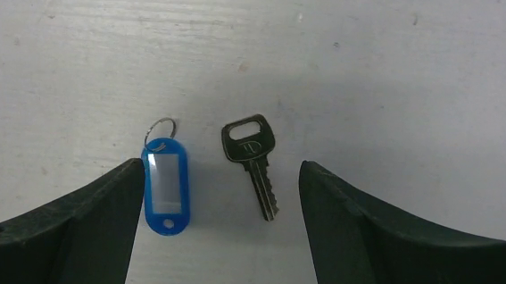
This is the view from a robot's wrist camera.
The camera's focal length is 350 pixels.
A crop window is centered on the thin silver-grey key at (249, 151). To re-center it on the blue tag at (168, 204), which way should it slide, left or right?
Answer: left
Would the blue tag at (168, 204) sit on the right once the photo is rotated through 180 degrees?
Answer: yes
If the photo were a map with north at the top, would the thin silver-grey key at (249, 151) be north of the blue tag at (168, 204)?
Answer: yes
